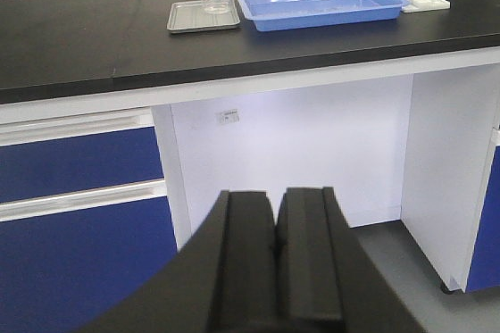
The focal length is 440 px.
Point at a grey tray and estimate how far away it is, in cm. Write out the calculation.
Position in the image: (187, 18)
Edge pixels: (169, 18), (237, 13)
Size in pixels = sqrt((237 - 169)^2 + (18 - 13)^2) = 68 px
Physical size ≈ 14.4 cm
Depth = focal length * physical size / size in pixels = 440 * 14.4 / 68 = 93.2 cm
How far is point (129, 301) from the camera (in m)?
0.073
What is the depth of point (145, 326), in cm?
6.6
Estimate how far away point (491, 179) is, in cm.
93.8
